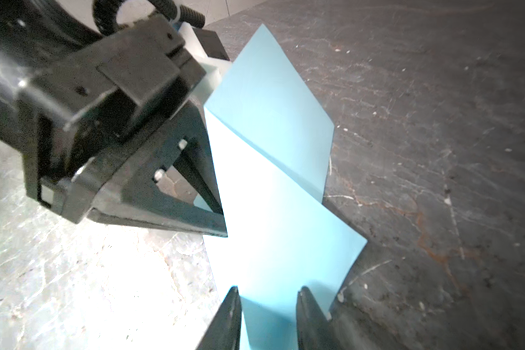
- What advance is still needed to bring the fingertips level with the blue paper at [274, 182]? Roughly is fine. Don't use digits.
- Four centimetres
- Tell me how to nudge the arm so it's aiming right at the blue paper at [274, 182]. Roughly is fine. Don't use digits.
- Zero centimetres right, then three centimetres up
